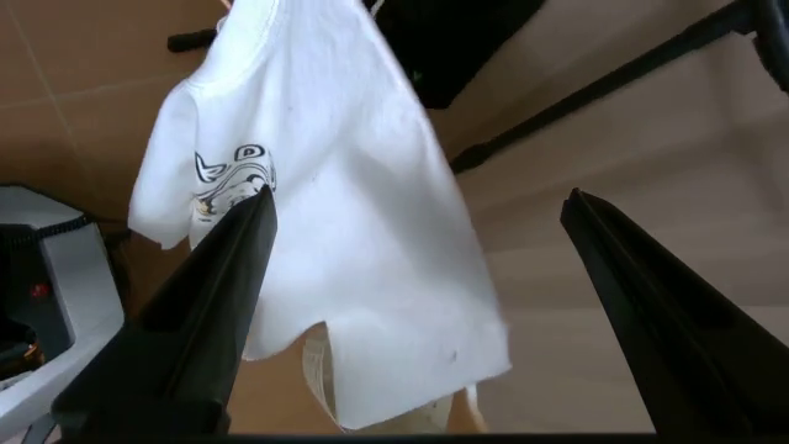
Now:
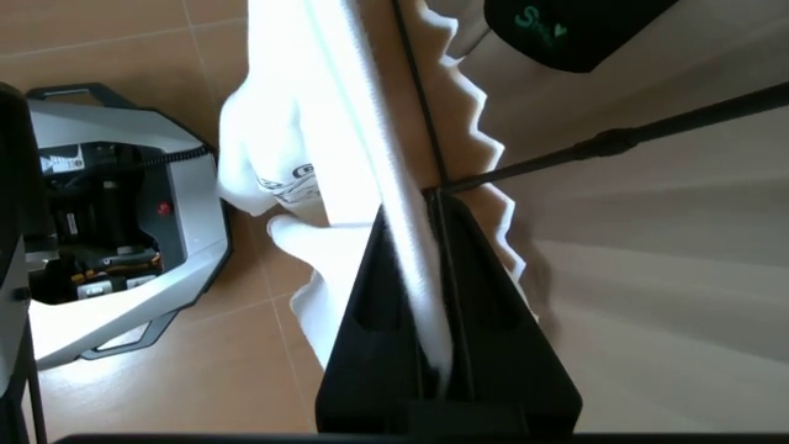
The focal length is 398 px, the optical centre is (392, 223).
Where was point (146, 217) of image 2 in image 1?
[16, 305]
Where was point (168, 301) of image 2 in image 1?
[56, 392]
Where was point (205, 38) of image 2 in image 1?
[72, 108]
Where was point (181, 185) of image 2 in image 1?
[60, 261]
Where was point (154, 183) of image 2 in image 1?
[24, 265]
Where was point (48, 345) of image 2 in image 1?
out of view
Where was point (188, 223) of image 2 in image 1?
[71, 302]
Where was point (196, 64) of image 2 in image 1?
[64, 135]
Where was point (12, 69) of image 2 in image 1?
out of view
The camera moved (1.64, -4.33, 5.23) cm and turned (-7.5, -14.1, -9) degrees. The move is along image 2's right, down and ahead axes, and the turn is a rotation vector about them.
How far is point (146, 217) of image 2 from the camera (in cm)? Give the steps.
In image 1: (16, 305)
Lens distortion: too large to triangulate
Depth ≈ 97.5 cm
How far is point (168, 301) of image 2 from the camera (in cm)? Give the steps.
In image 1: (56, 392)
Lens distortion: too large to triangulate
Depth ≈ 83.8 cm
